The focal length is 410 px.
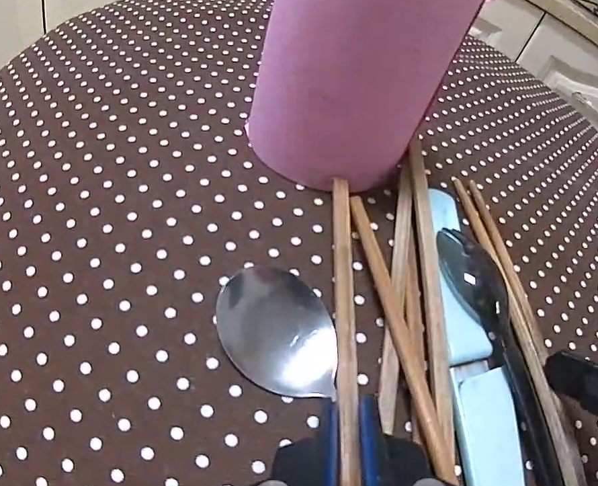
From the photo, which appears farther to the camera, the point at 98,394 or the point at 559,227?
the point at 559,227

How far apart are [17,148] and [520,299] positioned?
25.9 cm

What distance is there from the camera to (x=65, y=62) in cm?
23.1

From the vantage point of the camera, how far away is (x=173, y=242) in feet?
0.518

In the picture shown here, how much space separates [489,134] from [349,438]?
0.795 ft

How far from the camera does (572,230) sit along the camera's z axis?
0.227 metres

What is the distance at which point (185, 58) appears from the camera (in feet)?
0.816

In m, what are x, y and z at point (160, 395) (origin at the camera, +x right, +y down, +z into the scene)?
(-0.045, 0.047, 0.121)

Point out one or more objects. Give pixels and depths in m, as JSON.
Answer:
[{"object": "steel spoon", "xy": [274, 334], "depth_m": 0.140}, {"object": "pink holder", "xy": [341, 58], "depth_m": 0.139}, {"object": "pale blue knife", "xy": [482, 435], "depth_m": 0.126}, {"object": "single wooden chopstick", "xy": [345, 287], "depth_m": 0.150}, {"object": "dark spoon", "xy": [482, 287], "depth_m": 0.161}]

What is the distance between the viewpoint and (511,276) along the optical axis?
177 millimetres

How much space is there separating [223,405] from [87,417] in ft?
0.149

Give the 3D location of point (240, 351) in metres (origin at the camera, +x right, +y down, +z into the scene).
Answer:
(-0.020, 0.036, 0.135)

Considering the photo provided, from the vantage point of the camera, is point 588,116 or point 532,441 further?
point 588,116

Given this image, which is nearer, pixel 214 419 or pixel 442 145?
pixel 214 419

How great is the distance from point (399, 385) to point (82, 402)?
108 millimetres

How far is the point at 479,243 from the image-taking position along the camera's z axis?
0.190 metres

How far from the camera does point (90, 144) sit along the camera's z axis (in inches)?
7.23

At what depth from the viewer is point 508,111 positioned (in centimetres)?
30.8
